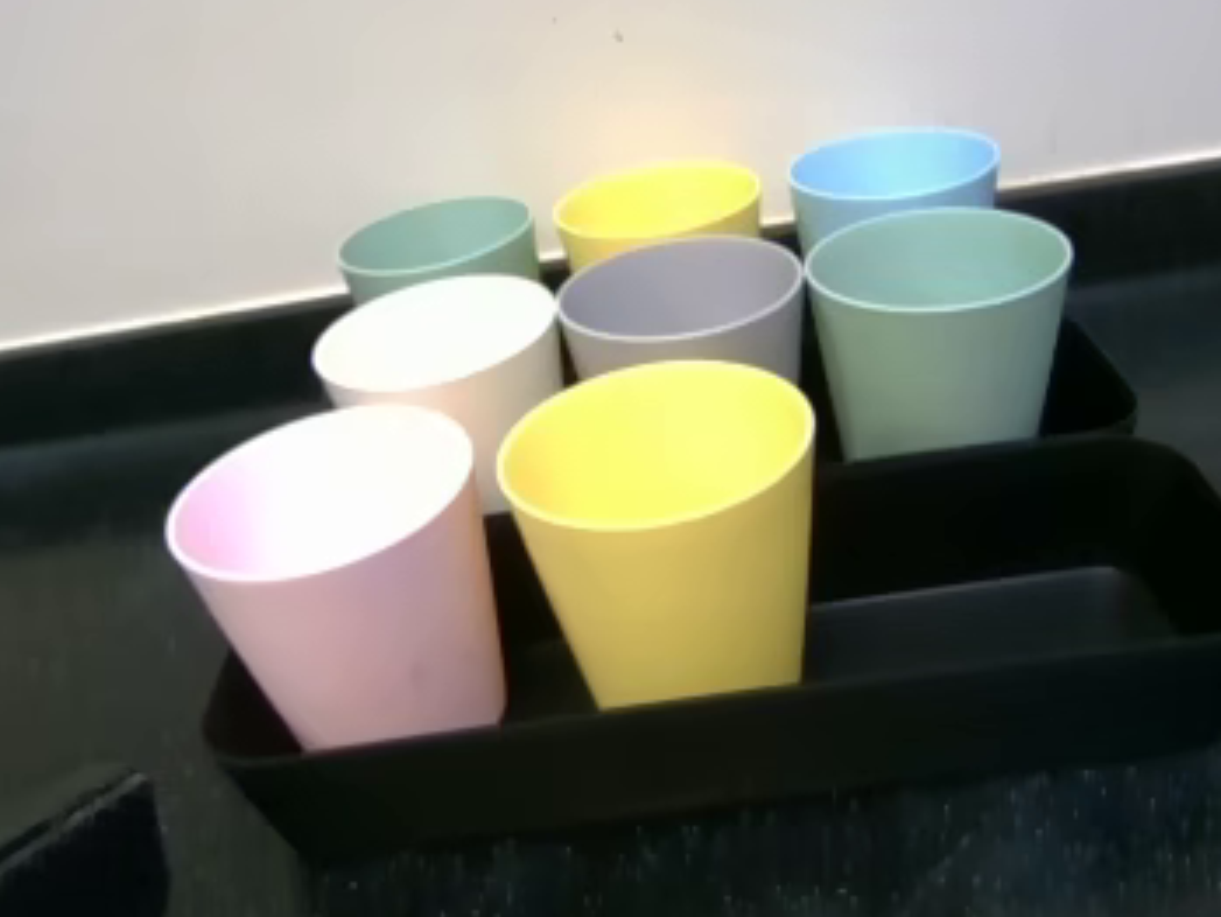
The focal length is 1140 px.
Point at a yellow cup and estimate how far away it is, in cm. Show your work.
Location: (652, 467)
Opposite edges: (644, 365), (690, 694)
Size in the image = sqrt((690 - 644)^2 + (694 - 365)^2) = 332 px
Actual size: about 9.0 cm
Depth = focal length * actual size / size in the image = 1140 * 9.0 / 332 = 30.9 cm
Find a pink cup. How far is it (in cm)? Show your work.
Location: (390, 663)
Opposite edges: (203, 598), (483, 557)
Size in the image = sqrt((483 - 203)^2 + (598 - 557)^2) = 283 px
Actual size: about 6.8 cm
Depth = focal length * actual size / size in the image = 1140 * 6.8 / 283 = 27.4 cm
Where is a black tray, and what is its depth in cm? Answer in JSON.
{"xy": [1051, 589], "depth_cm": 33.4}
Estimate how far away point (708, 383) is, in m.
0.306
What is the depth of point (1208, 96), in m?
0.454
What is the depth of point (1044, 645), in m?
0.317
